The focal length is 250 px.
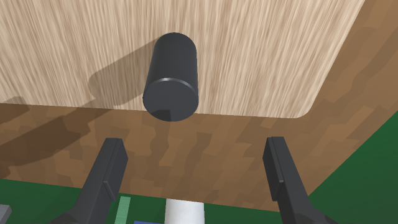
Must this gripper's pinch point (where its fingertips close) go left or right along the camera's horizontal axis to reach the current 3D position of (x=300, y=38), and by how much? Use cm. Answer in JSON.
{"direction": "right", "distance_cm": 10.6}

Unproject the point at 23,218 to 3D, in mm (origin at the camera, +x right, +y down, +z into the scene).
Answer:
(-1441, 873, 2059)

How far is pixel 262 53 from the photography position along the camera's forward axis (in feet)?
0.869

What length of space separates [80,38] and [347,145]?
379mm

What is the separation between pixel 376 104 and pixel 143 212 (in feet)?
6.716

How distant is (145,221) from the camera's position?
2157 mm

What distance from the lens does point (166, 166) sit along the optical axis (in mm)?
391

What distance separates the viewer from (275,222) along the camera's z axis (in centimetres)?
224.1

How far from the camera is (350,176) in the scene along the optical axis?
1.788m

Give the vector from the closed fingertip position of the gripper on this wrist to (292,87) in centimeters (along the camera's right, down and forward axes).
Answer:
(11.4, -4.8, 16.1)

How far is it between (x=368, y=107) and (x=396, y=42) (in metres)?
0.090

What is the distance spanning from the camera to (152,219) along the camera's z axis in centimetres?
213.2

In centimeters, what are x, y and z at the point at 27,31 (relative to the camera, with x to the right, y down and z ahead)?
(-16.6, -7.8, 24.3)

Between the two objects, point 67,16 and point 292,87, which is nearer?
point 67,16

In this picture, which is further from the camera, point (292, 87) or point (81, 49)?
point (292, 87)

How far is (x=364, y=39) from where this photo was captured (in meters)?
0.259

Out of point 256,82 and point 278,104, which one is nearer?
point 256,82

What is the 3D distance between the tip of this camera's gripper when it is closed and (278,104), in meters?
0.207

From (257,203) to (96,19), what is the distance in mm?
410

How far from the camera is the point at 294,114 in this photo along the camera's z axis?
32.4cm

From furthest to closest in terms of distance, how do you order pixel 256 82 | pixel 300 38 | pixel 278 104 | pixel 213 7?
pixel 278 104
pixel 256 82
pixel 300 38
pixel 213 7

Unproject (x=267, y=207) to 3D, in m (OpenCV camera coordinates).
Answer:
(0.133, 0.185, 0.485)

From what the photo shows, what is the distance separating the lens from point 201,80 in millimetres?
285

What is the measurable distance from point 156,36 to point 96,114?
0.441ft

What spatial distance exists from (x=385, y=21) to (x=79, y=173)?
1.458 ft

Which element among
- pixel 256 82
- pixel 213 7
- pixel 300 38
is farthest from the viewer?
pixel 256 82
